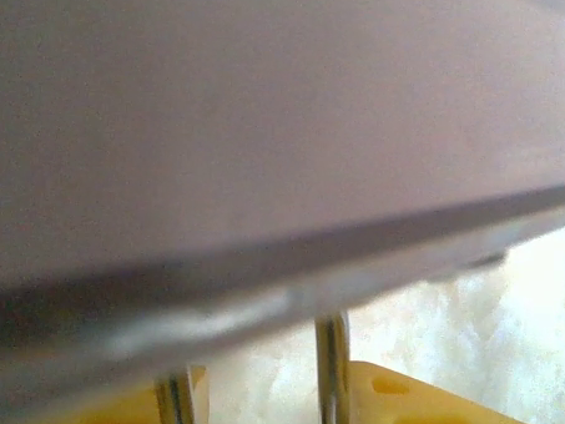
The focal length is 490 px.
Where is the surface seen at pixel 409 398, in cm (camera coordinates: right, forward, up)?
(1.9, 7.6, -2.8)

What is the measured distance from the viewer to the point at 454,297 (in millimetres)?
203

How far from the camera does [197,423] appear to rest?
0.081 meters

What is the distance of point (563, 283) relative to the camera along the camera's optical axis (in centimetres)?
29.6

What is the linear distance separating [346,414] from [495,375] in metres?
0.184

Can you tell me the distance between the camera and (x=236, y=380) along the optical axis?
0.408 ft

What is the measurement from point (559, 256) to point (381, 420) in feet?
0.878

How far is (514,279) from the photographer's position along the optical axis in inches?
9.71

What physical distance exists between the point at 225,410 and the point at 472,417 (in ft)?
0.227

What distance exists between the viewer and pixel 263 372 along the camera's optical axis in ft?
0.429

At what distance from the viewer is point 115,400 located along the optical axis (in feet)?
0.241

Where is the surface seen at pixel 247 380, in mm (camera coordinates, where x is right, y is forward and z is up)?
(-9, 127, -44)

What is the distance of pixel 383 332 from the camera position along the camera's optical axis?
0.553 feet

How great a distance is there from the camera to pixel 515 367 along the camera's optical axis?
25.0 centimetres

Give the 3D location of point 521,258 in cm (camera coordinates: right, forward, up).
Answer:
(12.2, 25.3, -2.4)
